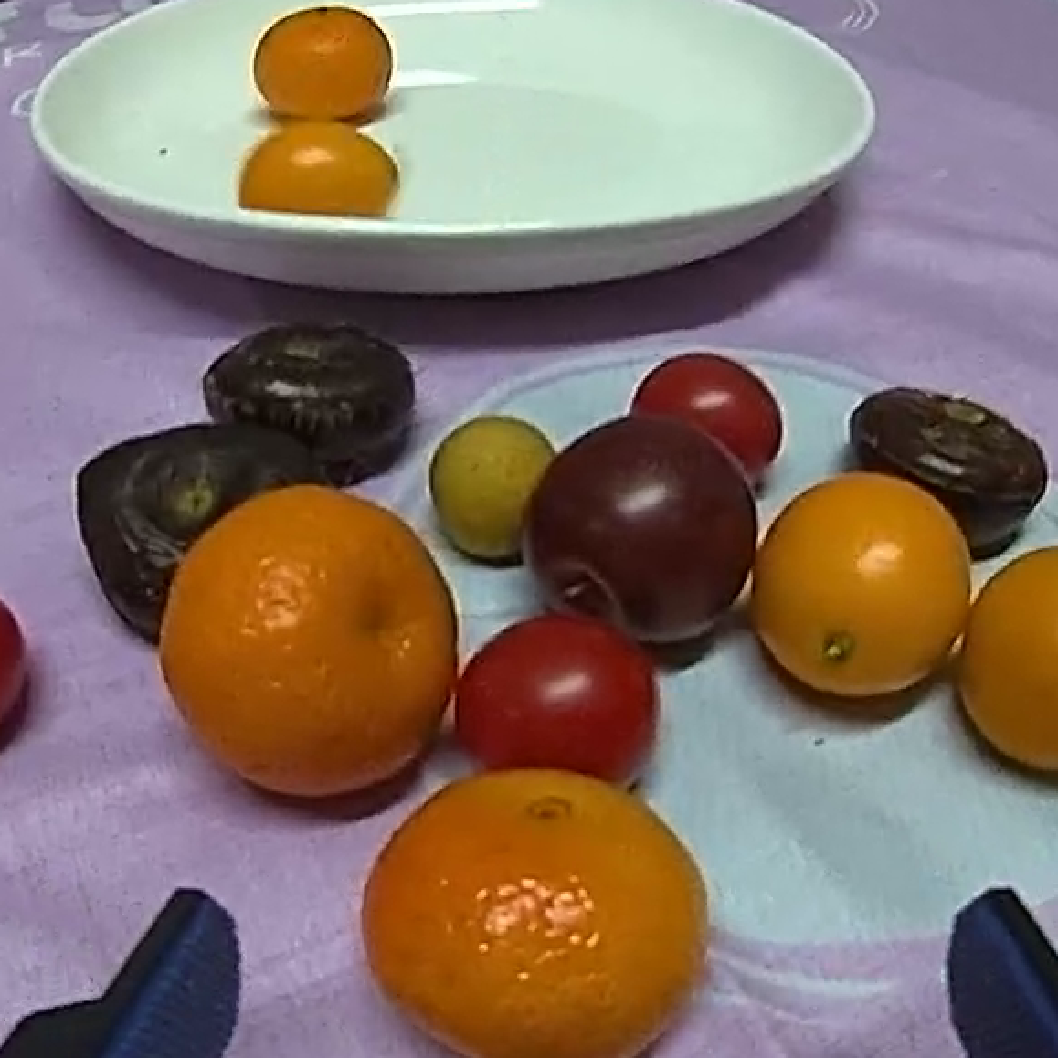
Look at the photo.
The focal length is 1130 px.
### Width of the mandarin greater than 2 centimeters? Yes or no?
yes

